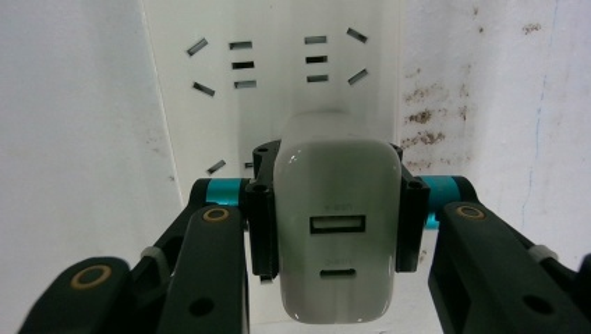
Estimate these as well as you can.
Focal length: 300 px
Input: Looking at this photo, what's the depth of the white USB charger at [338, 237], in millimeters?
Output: roughly 77 mm
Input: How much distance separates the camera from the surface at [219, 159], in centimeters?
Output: roughly 11.2 cm
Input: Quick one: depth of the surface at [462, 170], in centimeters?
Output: roughly 15.2 cm
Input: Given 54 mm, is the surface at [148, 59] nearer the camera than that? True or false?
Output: false
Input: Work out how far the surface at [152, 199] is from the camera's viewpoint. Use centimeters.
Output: roughly 14.5 cm
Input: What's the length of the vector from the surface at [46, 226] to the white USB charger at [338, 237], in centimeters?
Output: roughly 14.7 cm
